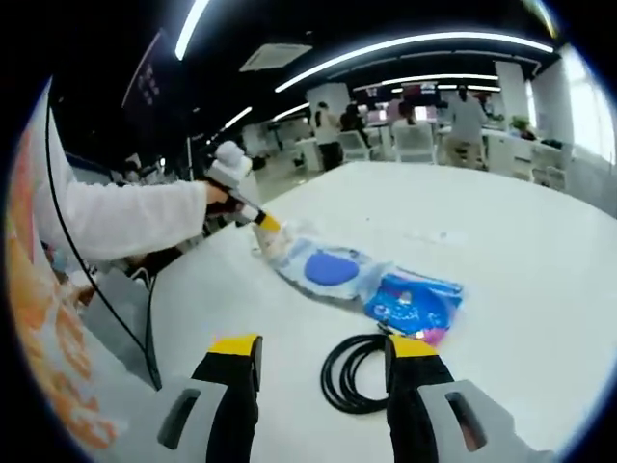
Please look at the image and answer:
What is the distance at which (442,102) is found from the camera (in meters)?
2.25

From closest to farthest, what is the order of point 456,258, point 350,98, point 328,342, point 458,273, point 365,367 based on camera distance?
point 365,367
point 328,342
point 458,273
point 456,258
point 350,98

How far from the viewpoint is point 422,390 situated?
2.07 inches

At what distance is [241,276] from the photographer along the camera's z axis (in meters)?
0.44

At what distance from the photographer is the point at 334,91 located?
414.6 centimetres

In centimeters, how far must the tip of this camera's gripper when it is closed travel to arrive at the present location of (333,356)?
13.7

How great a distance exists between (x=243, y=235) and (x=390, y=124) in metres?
3.57

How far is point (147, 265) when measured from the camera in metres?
1.12

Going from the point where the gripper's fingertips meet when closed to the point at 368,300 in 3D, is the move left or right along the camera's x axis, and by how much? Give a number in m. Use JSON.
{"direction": "right", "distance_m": 0.061}

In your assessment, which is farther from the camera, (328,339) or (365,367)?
(328,339)

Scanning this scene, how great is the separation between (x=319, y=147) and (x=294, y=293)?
3.43m

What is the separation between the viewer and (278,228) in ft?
1.31

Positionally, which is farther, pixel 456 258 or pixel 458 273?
pixel 456 258

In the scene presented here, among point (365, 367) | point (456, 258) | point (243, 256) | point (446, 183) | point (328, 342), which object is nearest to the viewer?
point (365, 367)

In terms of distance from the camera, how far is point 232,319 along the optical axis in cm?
33.1

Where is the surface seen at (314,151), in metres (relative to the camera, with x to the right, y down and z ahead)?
(-0.102, -1.866, 4.012)

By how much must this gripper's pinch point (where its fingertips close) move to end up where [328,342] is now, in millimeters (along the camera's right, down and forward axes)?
(1, 86, 129)

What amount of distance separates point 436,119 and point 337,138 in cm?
167.4

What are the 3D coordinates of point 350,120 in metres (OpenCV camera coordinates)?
(0.483, -1.891, 2.778)

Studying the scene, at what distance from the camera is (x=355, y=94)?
9.611ft

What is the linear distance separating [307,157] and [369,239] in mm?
4214

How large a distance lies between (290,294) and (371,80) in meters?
5.44

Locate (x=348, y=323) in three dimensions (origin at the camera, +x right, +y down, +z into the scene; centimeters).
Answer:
(4.2, 12.0, 27.7)

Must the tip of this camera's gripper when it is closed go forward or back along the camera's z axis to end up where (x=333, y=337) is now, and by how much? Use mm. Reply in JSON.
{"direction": "forward", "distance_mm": 136}

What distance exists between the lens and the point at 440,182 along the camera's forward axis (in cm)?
62.4

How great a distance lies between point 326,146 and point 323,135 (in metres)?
0.21

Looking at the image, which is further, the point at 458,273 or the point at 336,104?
the point at 336,104
